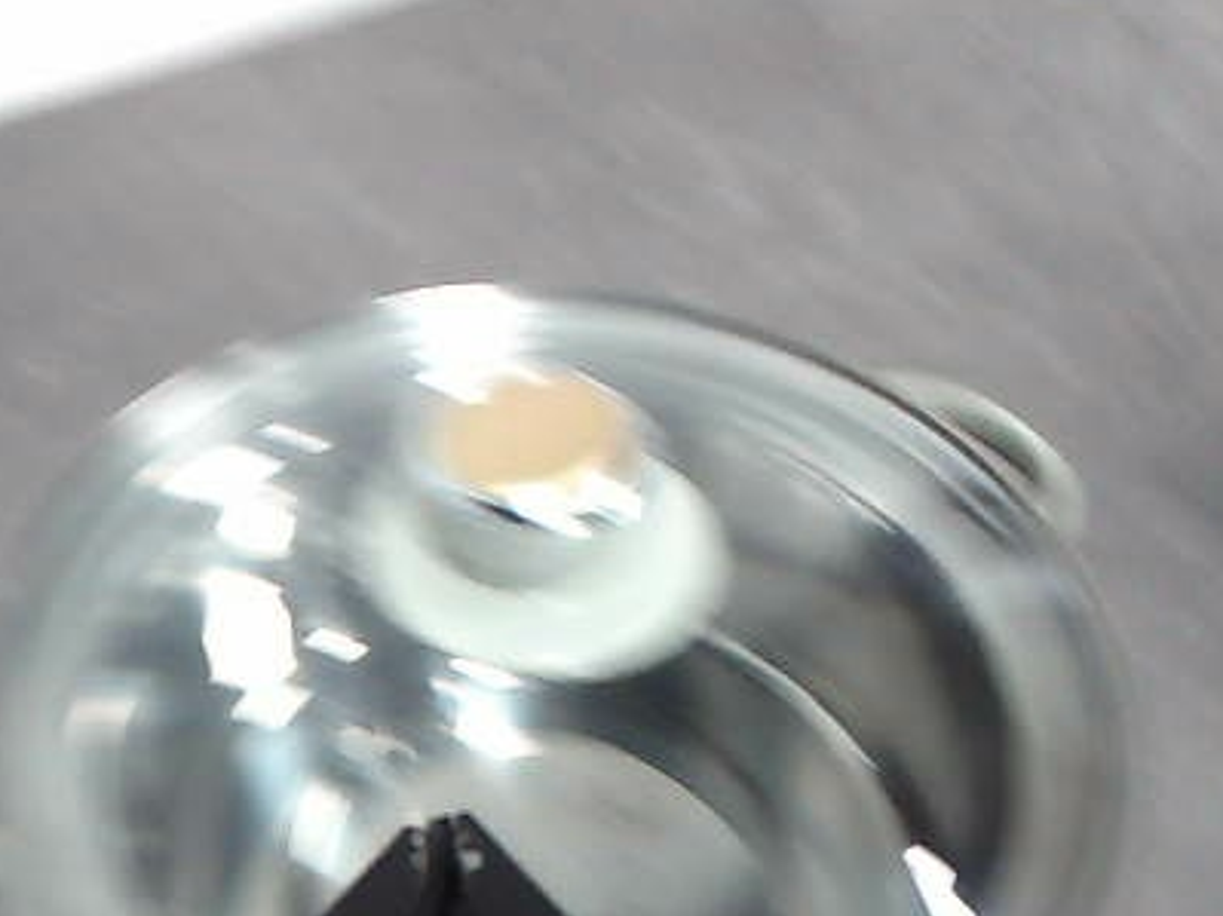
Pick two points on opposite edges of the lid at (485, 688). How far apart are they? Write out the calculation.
True size ≈ 23.6 cm
Edge pixels: (8, 665), (1110, 720)
Apparent size = √((1110 − 8)² + (720 − 665)²) = 1103 px
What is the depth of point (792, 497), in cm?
36.5
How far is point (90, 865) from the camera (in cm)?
27.8
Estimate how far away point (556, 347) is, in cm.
36.9
